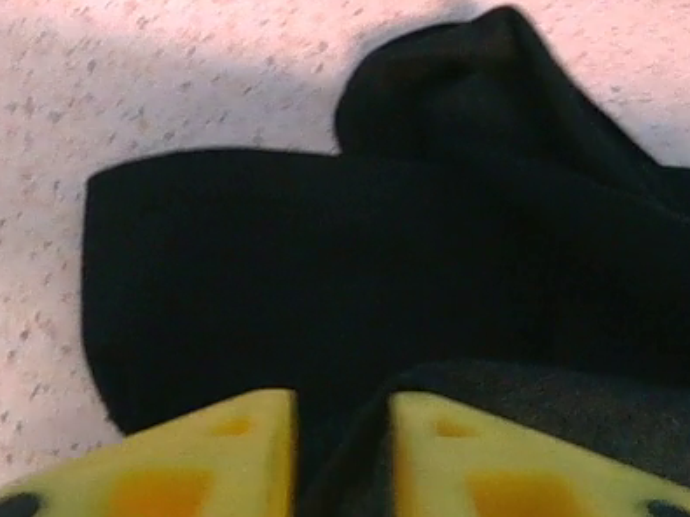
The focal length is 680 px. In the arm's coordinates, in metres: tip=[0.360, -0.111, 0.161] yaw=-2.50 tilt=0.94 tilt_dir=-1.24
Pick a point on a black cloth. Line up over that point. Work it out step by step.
Black cloth: pixel (484, 220)
Spot straight below the gripper: (163, 449)
Offset right in the picture ≈ 0.117 m
Offset up in the picture ≈ 0.088 m
Picture right, in the arm's axes = (cos(yaw), sin(yaw)) = (cos(-2.50), sin(-2.50)) = (-0.801, -0.598)
Picture up, in the arm's axes = (-sin(yaw), cos(yaw)) = (0.598, -0.801)
Move = offset right · picture right + offset up · picture up = 0.117 · (-0.801, -0.598) + 0.088 · (0.598, -0.801) = (-0.041, -0.140) m
New position = tip + move = (0.360, -0.111) + (-0.041, -0.140) = (0.319, -0.251) m
Distance to move = √((-0.041)² + (-0.140)²) = 0.146 m
Already lined up (within 0.02 m)? 0.146 ≥ 0.02, so no
